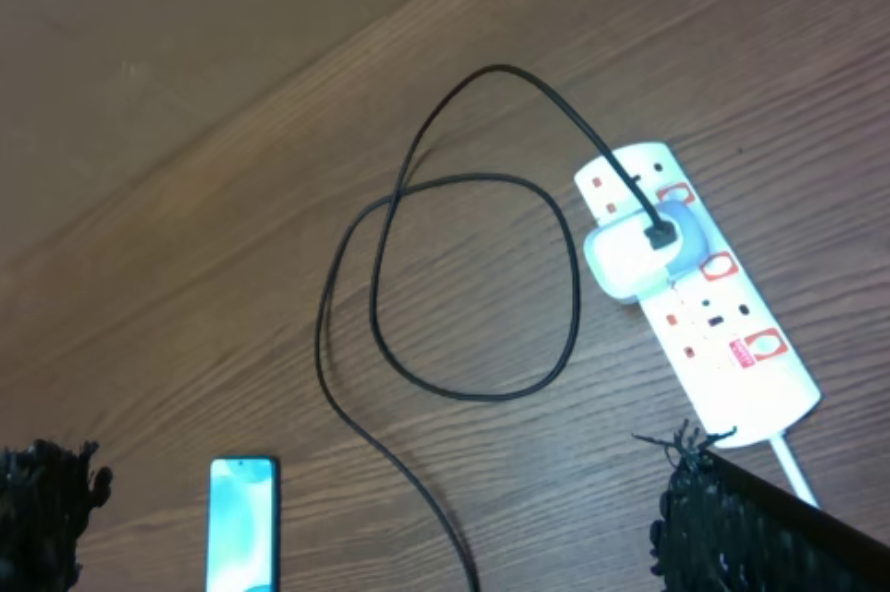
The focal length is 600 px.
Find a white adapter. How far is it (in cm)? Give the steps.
Position in the image: (743, 373)
Edge pixels: (667, 354), (760, 297)
Span in the image = sqrt((760 - 667)**2 + (354 - 297)**2) = 109 px
True span ~ 6.5 cm
Depth = focal length * true span / span in the image = 600 * 6.5 / 109 = 35.8 cm
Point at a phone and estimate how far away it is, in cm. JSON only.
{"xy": [246, 480], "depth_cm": 52.9}
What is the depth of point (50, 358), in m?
0.716
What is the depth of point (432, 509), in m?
0.453
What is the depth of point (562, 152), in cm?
47.4
